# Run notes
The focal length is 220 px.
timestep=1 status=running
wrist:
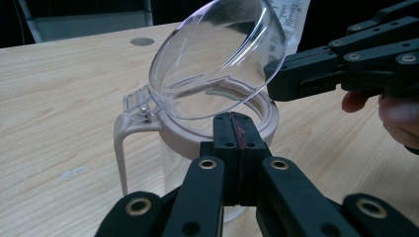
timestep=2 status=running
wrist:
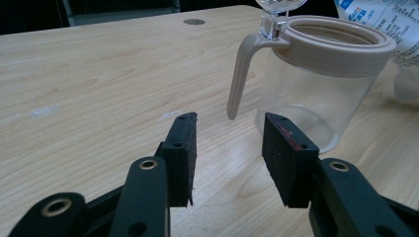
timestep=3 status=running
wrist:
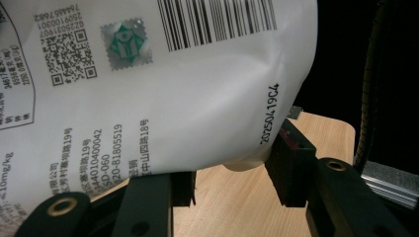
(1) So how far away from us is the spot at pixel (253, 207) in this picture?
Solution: That's 8.5 inches.
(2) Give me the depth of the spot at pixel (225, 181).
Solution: Depth: 9.7 inches.
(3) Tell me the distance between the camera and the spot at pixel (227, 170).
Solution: I'd estimate 10.2 inches.
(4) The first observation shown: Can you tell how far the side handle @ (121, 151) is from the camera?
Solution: Looks like 5.1 inches.
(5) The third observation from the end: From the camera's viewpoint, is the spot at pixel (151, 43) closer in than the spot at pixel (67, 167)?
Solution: No
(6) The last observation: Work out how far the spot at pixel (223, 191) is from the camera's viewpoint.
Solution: The depth is 9.2 inches.
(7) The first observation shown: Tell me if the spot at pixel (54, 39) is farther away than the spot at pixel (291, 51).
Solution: Yes
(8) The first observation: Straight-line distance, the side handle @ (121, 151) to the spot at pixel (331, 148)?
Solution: Around 9.2 inches.
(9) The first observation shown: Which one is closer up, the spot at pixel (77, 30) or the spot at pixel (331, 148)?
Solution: It looks like the spot at pixel (331, 148) is nearer.
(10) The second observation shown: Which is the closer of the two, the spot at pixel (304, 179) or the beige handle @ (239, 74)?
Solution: The spot at pixel (304, 179) is nearer the lens.
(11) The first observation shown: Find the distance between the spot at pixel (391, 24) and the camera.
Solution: 5.1 inches.
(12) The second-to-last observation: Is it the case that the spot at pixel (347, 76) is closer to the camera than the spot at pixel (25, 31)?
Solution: Yes
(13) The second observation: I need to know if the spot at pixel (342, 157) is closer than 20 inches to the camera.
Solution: Yes
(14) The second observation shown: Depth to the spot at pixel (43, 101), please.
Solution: It's about 8.8 inches away.
